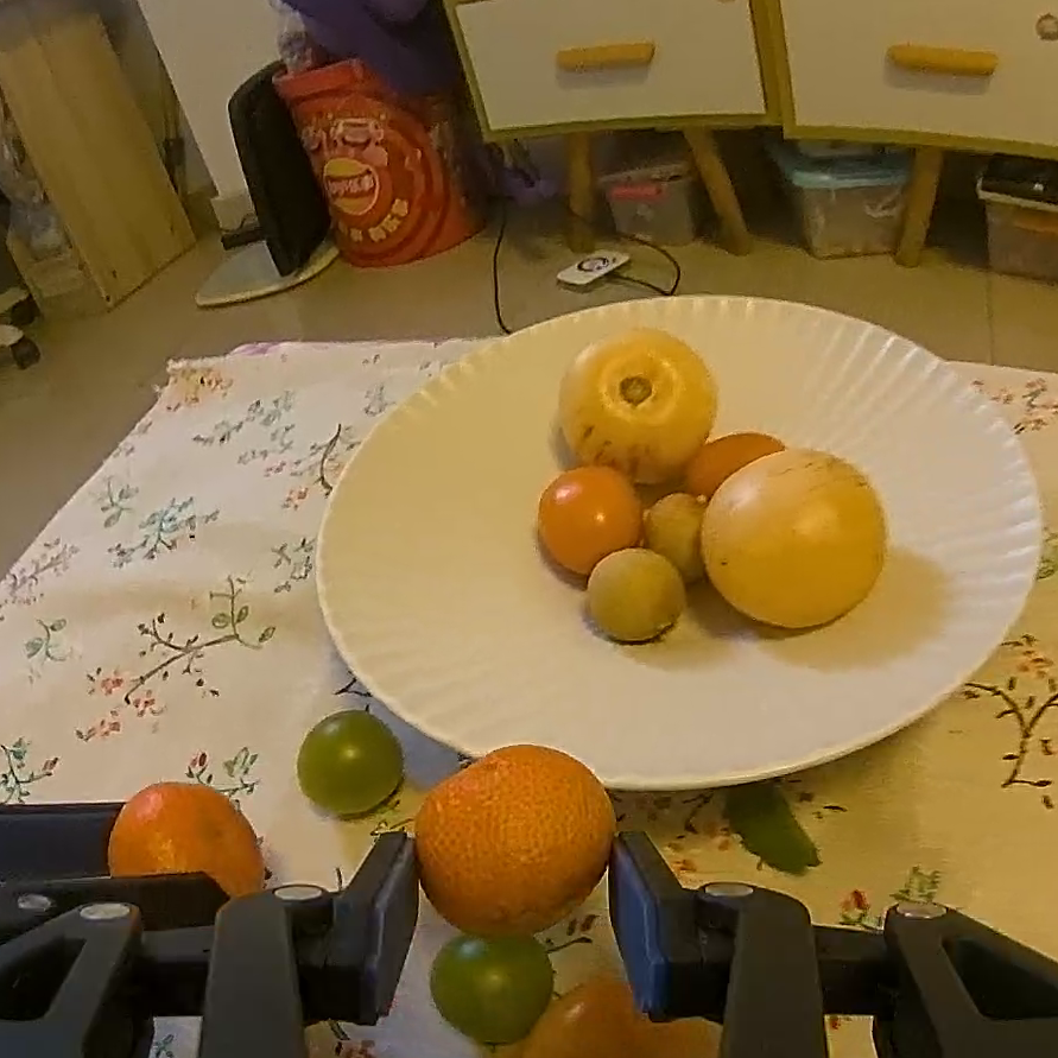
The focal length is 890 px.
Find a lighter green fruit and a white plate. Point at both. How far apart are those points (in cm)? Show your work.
Lighter green fruit: at (634, 596), depth: about 23.8 cm
White plate: at (443, 601), depth: about 25.3 cm
Difference across the image: about 5.3 cm
Depth difference = 25.3 - 23.8 = 1.5 cm
Straight-line distance = sqrt(difference across the image^2 + depth difference^2) = sqrt(5.3^2 + 1.5^2) = 5.5 cm
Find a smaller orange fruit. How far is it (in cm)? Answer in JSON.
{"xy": [178, 827], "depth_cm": 18.3}
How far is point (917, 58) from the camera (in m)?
0.71
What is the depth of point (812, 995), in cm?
7.3
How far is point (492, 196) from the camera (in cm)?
127.9
